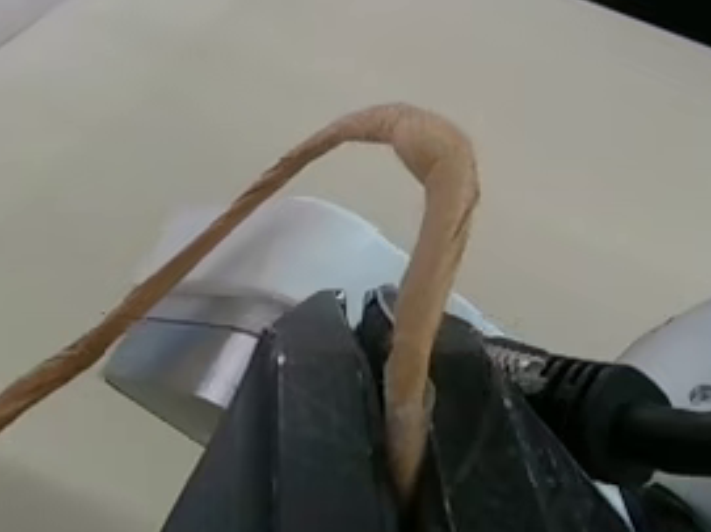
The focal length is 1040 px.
How far does the point at (447, 150) lie from the point of view of this shot? Use a full sentence.
=> The point at (447, 150) appears at a camera distance of 8.7 cm.
camera to the point at (137, 342) distance pls
Use a full sentence.
=> Relative to the camera, the point at (137, 342) sits at a depth of 12.0 cm.
Determine the distance from the point at (447, 150) to the point at (101, 90). Use a full sentence.
=> The point at (447, 150) and the point at (101, 90) sit about 34.8 cm from each other.
I'd like the distance from the camera to the point at (190, 525). Use a full sentence.
=> The distance between the camera and the point at (190, 525) comes out to 6.7 cm.
